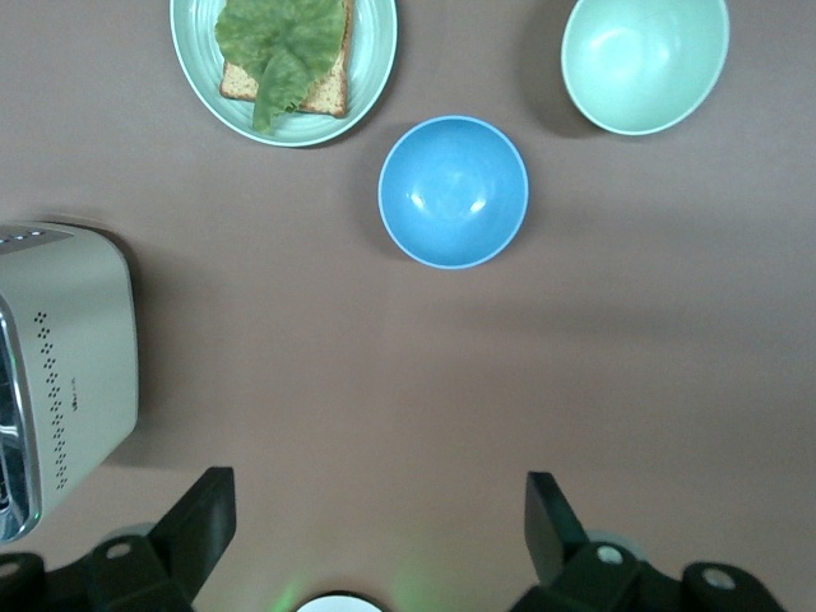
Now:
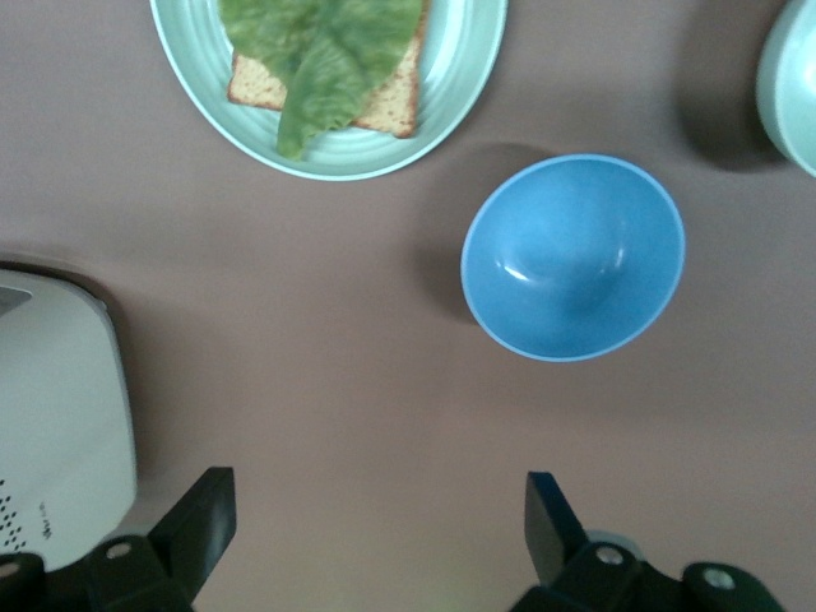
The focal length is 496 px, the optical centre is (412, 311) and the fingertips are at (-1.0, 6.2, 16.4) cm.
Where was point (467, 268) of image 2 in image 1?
[382, 200]
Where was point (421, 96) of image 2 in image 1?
[350, 90]
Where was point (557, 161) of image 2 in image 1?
[435, 120]
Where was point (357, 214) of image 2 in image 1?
[310, 175]
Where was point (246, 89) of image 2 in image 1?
[232, 86]
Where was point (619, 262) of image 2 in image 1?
[487, 193]
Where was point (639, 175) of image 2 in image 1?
[490, 129]
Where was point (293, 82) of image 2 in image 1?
[262, 78]
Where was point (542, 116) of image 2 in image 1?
[431, 101]
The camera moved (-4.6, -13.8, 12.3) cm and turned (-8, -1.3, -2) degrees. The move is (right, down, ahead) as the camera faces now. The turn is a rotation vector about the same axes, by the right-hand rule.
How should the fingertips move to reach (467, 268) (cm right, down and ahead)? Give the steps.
Match in image 1: (382, 200)
Lens distortion: small
With the camera's turn undone = (382, 200) rotated by (8, 1.3, 2) degrees = (398, 124)
Disparity in y = 124 - 268 = -144 px
Pixels from centre = 124 - 311 = -187 px
Depth = (focal length * move down - pixels from centre * move ahead) / disparity = (496 * (-13.8) - (-187) * 12.3) / (-144) = (-6844.8 - (-2300.1)) / (-144) = -4544.7 / (-144) = 31.6 cm
Right of the camera = (x - centre x) * depth / focal length = (467 - 412) * 31.6 / 496 = 3.5 cm
Down from the camera = (y - centre y) * depth / focal length = (268 - 311) * 31.6 / 496 = -2.7 cm
From the fingertips = (right, down, depth) - fingertips = (3.5, -2.7, 31.6) - (-1.0, 6.2, 16.4) = (4.5, -8.9, 15.2) cm
Between the fingers? no
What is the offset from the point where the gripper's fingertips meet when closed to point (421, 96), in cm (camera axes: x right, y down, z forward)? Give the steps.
Match in image 1: (350, 90)
Lens distortion: small
With the camera's turn undone = (350, 90) rotated by (8, 1.3, 2) degrees = (367, 0)
Disparity in y = 0 - 96 = -96 px
Pixels from centre = 0 - 311 = -311 px
Depth = (focal length * move down - pixels from centre * move ahead) / disparity = (496 * (-13.8) - (-311) * 12.3) / (-96) = (-6844.8 - (-3825.3)) / (-96) = -3019.5 / (-96) = 31.5 cm
Right of the camera = (x - centre x) * depth / focal length = (421 - 412) * 31.5 / 496 = 0.6 cm
Down from the camera = (y - centre y) * depth / focal length = (96 - 311) * 31.5 / 496 = -13.7 cm
From the fingertips = (right, down, depth) - fingertips = (0.6, -13.7, 31.5) - (-1.0, 6.2, 16.4) = (1.6, -19.9, 15.1) cm
Between the fingers? no
